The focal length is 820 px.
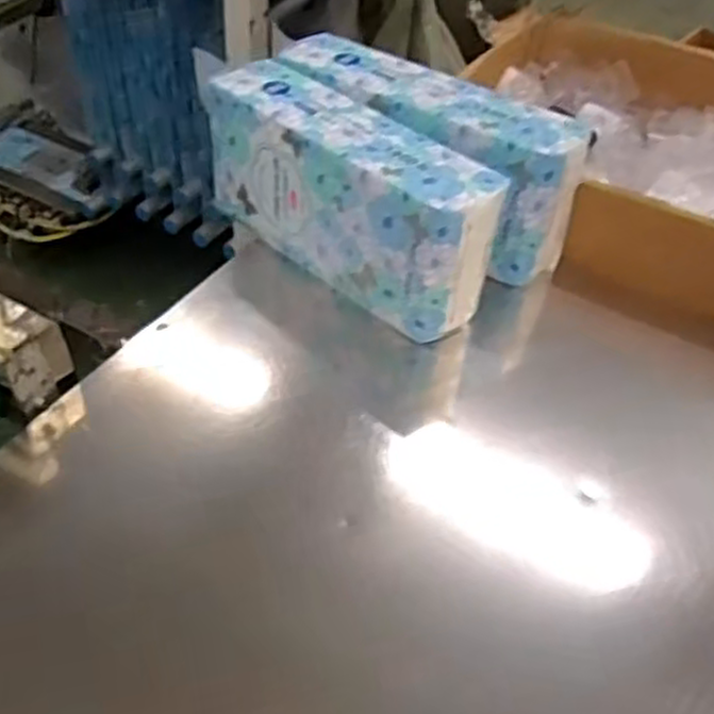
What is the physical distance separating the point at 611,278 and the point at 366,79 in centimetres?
34.1

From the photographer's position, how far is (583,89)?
1.183 meters

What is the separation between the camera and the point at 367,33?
1.596 meters

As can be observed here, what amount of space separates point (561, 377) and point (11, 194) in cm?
153.1

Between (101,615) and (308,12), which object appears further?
(308,12)

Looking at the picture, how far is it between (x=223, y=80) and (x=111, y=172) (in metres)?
1.021

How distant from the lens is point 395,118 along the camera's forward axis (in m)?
0.859

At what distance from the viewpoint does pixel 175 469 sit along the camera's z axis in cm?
79.1

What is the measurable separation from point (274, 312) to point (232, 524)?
0.306 m

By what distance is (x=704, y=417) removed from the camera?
0.893 metres

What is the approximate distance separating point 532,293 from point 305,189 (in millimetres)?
292

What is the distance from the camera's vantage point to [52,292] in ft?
5.989

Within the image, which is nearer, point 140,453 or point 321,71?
point 140,453

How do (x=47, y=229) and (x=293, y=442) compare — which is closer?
(x=293, y=442)

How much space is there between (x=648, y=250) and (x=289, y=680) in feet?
1.891

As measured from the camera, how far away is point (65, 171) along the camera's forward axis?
1997 millimetres

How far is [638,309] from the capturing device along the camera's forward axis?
3.036ft

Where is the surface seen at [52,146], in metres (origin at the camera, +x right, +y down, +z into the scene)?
(-0.763, -0.524, 2.062)

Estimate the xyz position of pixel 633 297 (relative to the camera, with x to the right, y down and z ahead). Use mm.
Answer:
(302, -63, 923)

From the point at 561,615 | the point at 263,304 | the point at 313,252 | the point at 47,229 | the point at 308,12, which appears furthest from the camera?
the point at 47,229

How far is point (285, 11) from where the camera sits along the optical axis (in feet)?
5.127

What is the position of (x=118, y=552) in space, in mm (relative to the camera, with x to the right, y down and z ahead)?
(-225, 185, 746)

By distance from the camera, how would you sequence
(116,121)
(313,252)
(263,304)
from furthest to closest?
1. (116,121)
2. (263,304)
3. (313,252)
